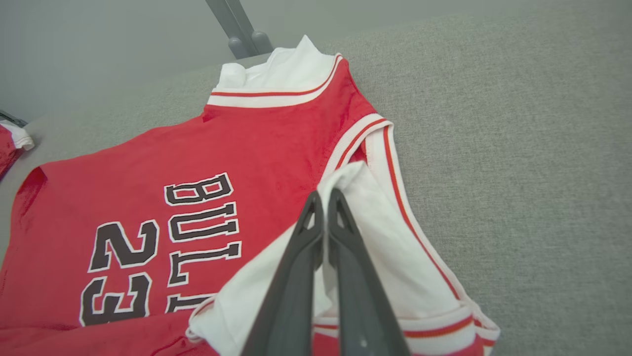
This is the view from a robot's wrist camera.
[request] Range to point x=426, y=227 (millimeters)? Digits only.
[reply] 159
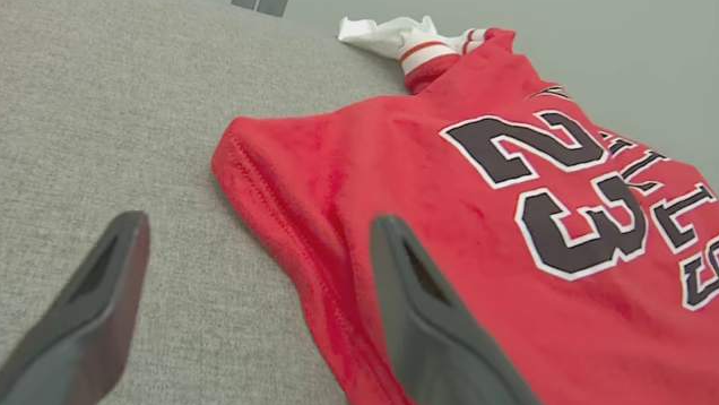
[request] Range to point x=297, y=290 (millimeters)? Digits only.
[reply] 211
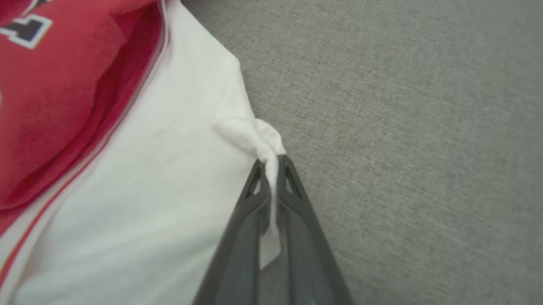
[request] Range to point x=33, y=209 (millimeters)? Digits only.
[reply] 89
